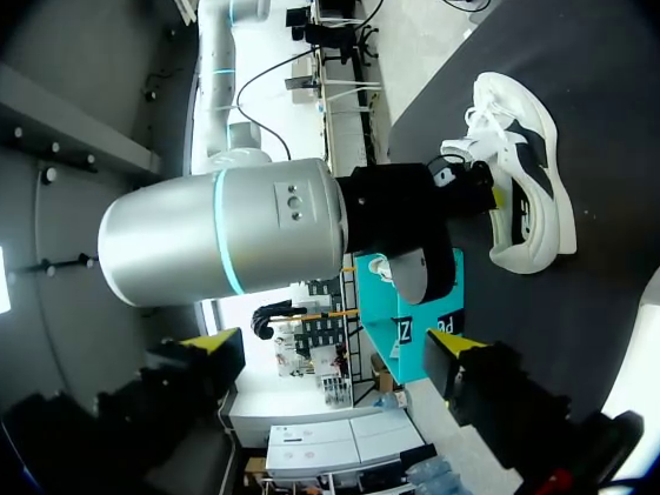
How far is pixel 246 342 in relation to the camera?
3401 mm

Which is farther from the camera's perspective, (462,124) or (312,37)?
(312,37)

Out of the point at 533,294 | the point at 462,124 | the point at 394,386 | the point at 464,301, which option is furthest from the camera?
the point at 394,386

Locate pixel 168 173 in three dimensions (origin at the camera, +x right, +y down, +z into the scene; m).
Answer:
(-2.200, -1.008, 2.756)

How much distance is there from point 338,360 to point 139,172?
354.9 centimetres

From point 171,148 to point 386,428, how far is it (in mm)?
4684

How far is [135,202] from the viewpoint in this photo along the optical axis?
0.13 metres

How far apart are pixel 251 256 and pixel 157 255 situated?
6.5 cm

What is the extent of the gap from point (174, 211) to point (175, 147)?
140.23 inches

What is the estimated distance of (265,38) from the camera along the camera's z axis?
115.05 inches

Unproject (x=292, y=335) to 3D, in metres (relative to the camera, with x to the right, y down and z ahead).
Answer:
(-0.540, 1.267, 3.379)

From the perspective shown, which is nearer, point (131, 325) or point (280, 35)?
point (131, 325)

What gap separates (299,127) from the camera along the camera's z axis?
3156 mm

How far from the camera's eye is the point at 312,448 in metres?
2.25

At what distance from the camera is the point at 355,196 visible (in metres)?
0.17

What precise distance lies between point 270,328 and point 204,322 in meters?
1.08

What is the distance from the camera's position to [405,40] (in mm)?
1638

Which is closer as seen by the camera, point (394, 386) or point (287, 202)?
point (287, 202)

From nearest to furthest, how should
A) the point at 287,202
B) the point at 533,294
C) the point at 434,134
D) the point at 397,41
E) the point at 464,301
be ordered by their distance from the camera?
the point at 287,202 → the point at 533,294 → the point at 464,301 → the point at 434,134 → the point at 397,41

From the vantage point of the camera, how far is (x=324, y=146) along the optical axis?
3166 mm

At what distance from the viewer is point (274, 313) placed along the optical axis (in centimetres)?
264.1

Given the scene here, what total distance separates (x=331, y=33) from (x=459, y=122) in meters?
2.73

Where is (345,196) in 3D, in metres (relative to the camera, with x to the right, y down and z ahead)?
(0.011, -0.036, 0.172)
